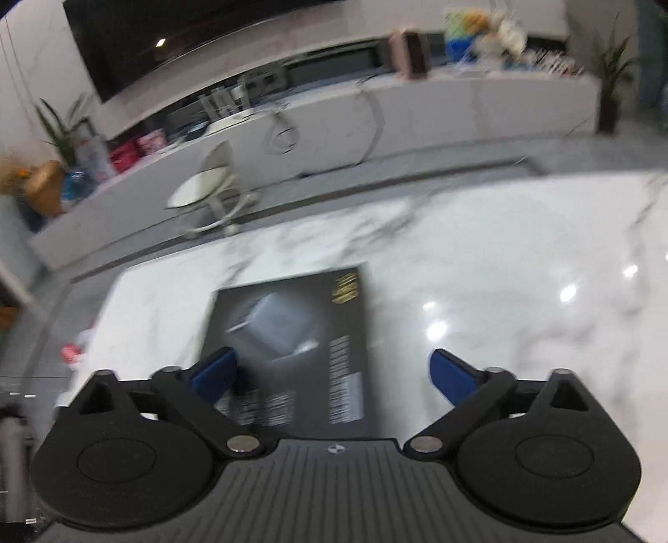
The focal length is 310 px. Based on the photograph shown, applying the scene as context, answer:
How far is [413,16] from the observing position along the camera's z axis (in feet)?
3.185

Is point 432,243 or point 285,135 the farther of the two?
point 285,135

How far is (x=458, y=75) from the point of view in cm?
100.7

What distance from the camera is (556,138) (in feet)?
3.619

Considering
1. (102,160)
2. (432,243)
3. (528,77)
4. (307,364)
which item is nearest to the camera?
(307,364)

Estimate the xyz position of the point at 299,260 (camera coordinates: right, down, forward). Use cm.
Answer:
(-3.3, -1.8, 28.0)

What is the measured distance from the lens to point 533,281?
20.2 cm

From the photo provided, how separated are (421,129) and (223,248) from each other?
3.629 ft

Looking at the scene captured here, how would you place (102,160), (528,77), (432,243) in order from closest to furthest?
(432,243) → (528,77) → (102,160)

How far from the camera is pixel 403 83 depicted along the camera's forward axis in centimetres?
100.7

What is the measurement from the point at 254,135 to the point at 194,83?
0.474m

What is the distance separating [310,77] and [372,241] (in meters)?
1.340

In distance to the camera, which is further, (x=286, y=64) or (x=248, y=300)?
(x=286, y=64)

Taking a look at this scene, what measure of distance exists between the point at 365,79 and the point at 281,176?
572 mm

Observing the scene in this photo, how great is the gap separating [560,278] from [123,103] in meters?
1.788

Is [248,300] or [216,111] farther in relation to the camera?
[216,111]

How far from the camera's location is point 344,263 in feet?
0.863

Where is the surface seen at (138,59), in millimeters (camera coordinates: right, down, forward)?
(-876, -982, 911)

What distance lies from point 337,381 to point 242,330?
0.068 metres

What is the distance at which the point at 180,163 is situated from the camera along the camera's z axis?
46.26 inches

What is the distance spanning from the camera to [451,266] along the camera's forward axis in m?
0.232

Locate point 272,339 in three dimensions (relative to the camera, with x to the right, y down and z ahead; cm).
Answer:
(-3.5, 3.2, 16.9)

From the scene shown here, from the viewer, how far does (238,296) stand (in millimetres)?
198
